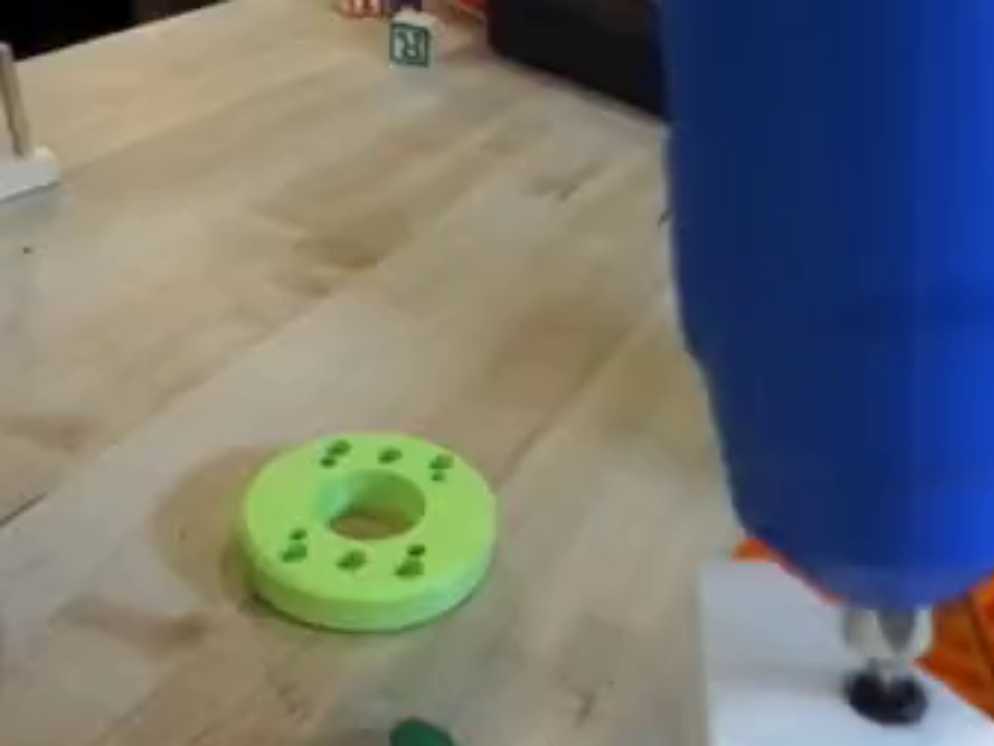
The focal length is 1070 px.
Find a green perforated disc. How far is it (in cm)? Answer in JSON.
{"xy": [370, 508], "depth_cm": 40.6}
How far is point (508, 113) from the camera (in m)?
0.770
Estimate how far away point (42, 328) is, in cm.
47.4
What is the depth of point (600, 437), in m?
0.476
